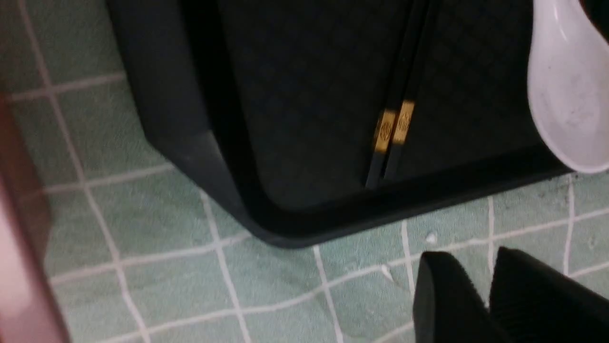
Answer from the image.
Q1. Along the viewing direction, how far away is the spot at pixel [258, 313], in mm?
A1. Estimated at 224 mm.

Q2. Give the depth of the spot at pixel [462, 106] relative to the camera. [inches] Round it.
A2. 8 in, roughly.

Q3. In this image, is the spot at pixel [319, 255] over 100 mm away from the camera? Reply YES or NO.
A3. YES

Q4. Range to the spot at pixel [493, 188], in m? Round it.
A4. Depth: 0.21 m.

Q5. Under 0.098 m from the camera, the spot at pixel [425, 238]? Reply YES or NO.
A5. NO

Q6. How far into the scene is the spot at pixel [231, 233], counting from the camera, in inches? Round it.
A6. The camera is 8 in from the spot at pixel [231, 233].

